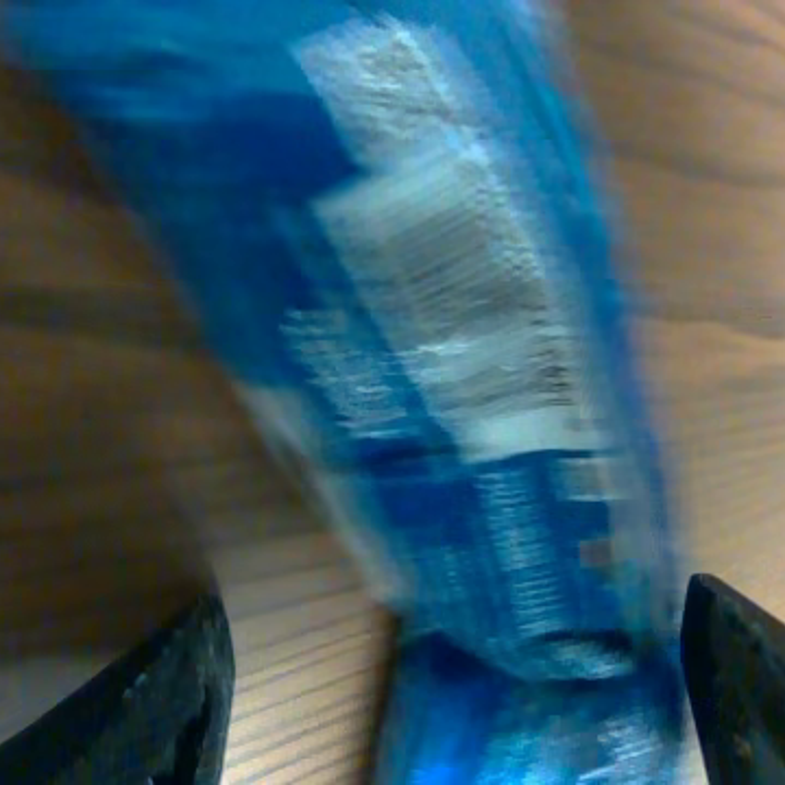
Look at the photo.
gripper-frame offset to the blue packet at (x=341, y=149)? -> 0.4 in left; 2.5 in up; 0.3 in forward
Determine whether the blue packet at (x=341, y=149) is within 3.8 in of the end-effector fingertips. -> yes
